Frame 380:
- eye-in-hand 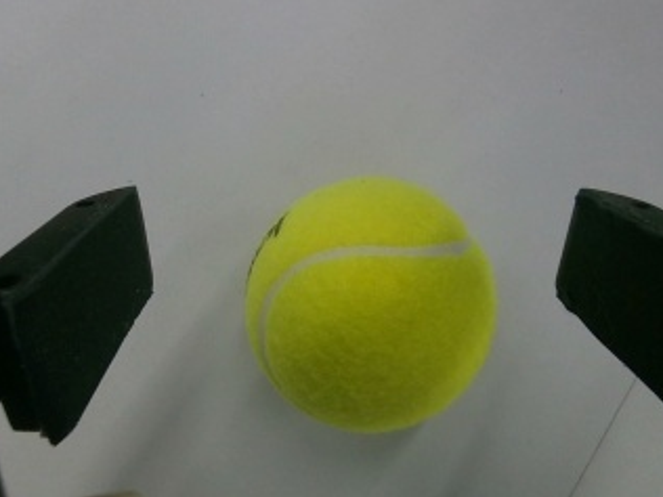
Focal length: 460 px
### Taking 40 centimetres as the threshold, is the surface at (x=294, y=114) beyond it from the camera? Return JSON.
{"result": false}

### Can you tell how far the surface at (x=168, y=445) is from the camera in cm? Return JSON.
{"result_cm": 13.9}

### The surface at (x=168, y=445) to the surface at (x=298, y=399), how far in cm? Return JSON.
{"result_cm": 6.2}

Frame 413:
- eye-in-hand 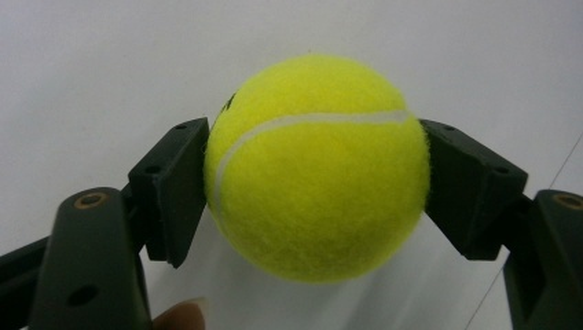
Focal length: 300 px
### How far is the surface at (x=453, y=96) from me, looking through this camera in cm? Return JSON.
{"result_cm": 14.0}

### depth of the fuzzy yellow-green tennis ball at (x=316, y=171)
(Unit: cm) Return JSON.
{"result_cm": 7.1}

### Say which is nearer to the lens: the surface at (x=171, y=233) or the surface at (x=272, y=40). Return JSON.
{"result": "surface at (x=171, y=233)"}

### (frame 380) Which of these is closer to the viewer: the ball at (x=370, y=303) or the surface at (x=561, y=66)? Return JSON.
{"result": "ball at (x=370, y=303)"}

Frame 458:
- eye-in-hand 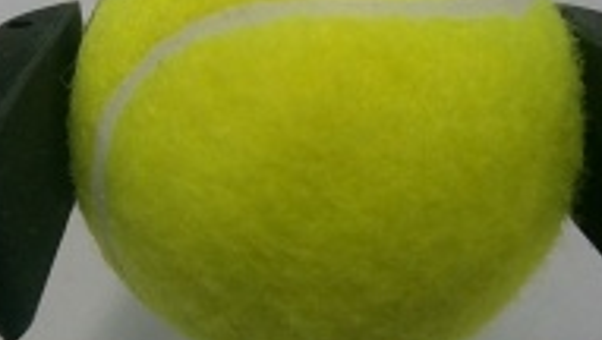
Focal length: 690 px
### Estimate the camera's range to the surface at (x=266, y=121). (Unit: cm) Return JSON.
{"result_cm": 6.7}

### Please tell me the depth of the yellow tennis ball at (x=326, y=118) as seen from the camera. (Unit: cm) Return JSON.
{"result_cm": 6.6}

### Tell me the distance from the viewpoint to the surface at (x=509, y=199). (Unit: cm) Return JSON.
{"result_cm": 7.3}

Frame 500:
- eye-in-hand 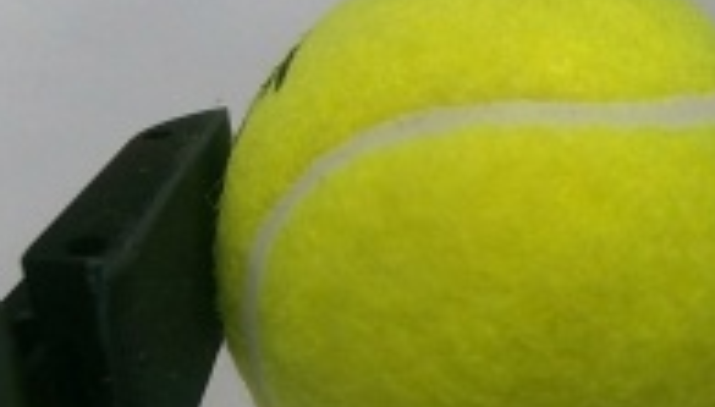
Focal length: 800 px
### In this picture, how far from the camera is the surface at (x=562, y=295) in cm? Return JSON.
{"result_cm": 6.3}

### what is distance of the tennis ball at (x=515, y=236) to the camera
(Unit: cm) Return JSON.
{"result_cm": 6.4}

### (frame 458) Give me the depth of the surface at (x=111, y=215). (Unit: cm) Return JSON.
{"result_cm": 7.7}

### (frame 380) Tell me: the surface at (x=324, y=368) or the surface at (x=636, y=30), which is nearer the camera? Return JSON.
{"result": "surface at (x=324, y=368)"}

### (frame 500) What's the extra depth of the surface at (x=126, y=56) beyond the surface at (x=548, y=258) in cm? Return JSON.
{"result_cm": 19.6}

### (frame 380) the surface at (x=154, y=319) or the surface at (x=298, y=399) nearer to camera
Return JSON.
{"result": "surface at (x=298, y=399)"}

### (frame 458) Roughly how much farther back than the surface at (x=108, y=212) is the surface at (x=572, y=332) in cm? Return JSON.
{"result_cm": 10.5}

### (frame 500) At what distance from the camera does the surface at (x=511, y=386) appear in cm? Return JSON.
{"result_cm": 6.5}

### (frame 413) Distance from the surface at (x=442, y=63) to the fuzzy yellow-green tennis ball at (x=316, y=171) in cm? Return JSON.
{"result_cm": 10.8}

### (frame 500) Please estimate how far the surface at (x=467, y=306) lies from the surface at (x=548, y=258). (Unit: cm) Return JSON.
{"result_cm": 0.8}

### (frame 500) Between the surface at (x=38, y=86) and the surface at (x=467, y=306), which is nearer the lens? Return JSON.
{"result": "surface at (x=467, y=306)"}

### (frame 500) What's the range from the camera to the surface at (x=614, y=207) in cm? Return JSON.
{"result_cm": 6.4}

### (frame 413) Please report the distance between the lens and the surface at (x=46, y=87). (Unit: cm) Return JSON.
{"result_cm": 11.8}

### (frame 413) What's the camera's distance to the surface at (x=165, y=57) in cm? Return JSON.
{"result_cm": 12.5}

